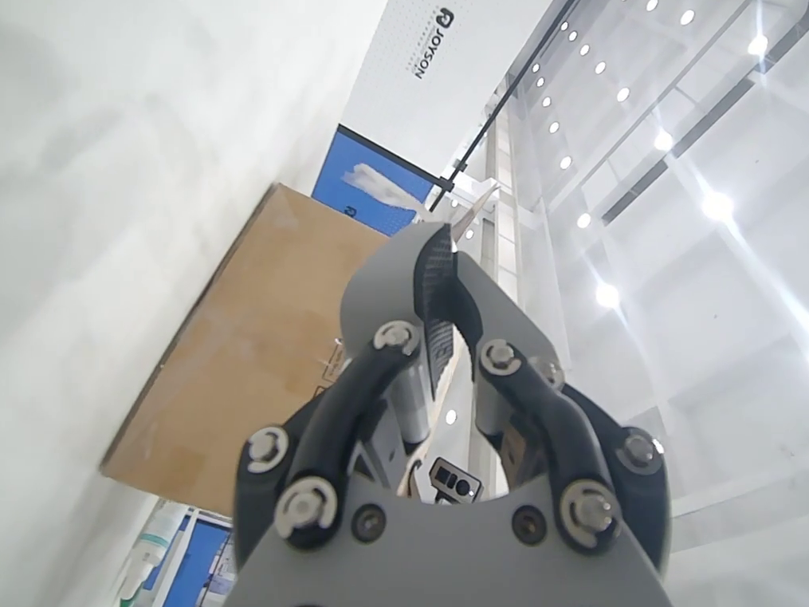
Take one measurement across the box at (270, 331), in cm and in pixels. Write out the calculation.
Actual size: about 22.9 cm
Edges: (168, 497), (343, 215)
Apparent size = sqrt((343 - 168)^2 + (497 - 215)^2) = 332 px
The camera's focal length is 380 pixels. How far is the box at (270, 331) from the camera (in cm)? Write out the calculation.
Depth = focal length * actual size / apparent size = 380 * 22.9 / 332 = 26.2 cm
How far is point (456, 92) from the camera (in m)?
2.285
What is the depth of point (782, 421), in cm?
371.9
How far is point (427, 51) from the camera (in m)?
2.156
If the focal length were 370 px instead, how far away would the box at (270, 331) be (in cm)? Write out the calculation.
Depth = focal length * actual size / apparent size = 370 * 22.9 / 332 = 25.5 cm
